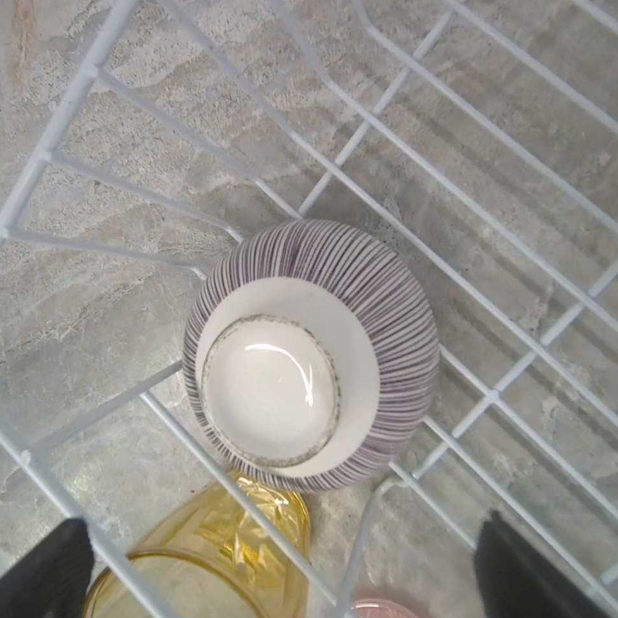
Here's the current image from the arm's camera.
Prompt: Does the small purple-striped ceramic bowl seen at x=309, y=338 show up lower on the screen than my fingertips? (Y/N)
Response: N

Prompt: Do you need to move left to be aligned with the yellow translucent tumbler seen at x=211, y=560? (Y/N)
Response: Y

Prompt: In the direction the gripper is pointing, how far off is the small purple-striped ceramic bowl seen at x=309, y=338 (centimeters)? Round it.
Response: approximately 6 centimeters

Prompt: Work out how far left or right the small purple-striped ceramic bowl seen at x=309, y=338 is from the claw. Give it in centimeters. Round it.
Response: 1 centimeter right

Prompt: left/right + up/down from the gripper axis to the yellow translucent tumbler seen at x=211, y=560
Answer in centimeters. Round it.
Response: 2 centimeters left, 6 centimeters down

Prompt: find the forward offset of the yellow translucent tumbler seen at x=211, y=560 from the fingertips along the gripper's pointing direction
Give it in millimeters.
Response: approximately 35 millimeters

